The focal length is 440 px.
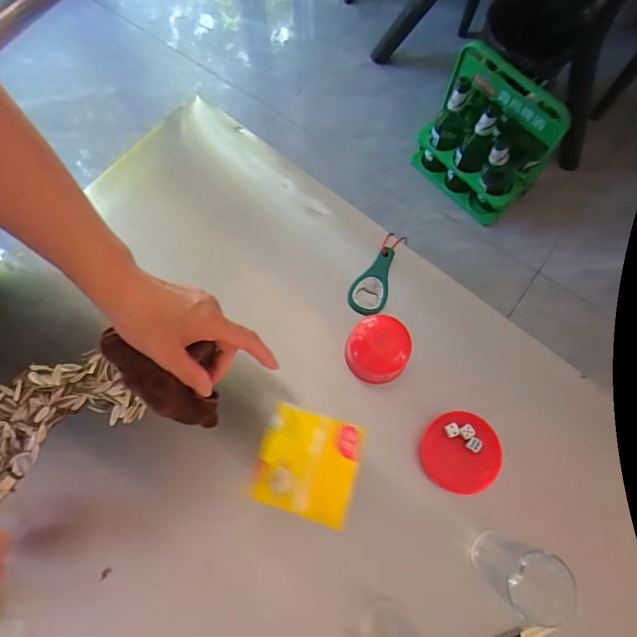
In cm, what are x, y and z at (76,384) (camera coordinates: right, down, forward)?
(-27.3, 7.4, 49.5)

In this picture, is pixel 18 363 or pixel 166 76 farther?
pixel 166 76

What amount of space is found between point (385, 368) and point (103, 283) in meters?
0.278

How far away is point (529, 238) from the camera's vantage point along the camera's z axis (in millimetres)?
1034

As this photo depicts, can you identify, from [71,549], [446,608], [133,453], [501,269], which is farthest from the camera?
[501,269]

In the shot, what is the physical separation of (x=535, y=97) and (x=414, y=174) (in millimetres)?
293

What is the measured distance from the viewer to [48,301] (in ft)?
1.720

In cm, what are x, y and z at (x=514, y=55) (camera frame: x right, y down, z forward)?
(39.6, -53.1, 89.0)

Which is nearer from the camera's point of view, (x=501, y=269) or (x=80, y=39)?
(x=501, y=269)

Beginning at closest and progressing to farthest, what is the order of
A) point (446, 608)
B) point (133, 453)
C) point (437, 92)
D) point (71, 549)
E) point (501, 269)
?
point (446, 608) < point (71, 549) < point (133, 453) < point (501, 269) < point (437, 92)

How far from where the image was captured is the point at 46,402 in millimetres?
490

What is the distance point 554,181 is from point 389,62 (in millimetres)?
518

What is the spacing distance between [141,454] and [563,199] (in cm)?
111.1

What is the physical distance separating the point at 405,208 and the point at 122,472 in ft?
2.767

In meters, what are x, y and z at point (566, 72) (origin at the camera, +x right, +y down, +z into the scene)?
(0.537, -0.531, 0.952)

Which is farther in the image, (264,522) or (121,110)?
(121,110)

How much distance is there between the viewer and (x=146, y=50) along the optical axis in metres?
1.151

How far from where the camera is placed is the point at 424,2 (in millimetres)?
937

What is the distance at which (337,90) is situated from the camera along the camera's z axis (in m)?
1.111

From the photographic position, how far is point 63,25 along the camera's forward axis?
45.72 inches

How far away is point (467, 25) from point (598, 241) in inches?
26.51

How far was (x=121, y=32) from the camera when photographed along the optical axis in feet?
3.786

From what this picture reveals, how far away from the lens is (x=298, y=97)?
113.0cm
